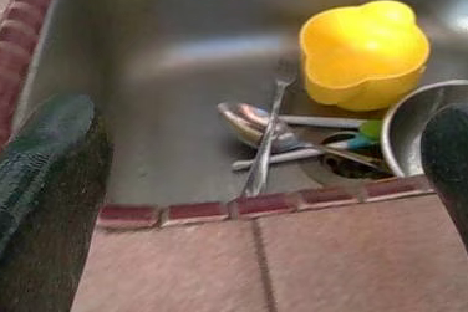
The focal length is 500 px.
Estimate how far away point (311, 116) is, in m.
0.422
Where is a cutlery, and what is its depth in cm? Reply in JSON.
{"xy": [269, 132], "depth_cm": 39.1}
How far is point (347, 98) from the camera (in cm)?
39.2
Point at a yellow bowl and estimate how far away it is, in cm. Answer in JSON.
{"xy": [362, 54], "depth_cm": 42.2}
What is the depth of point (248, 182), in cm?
36.7
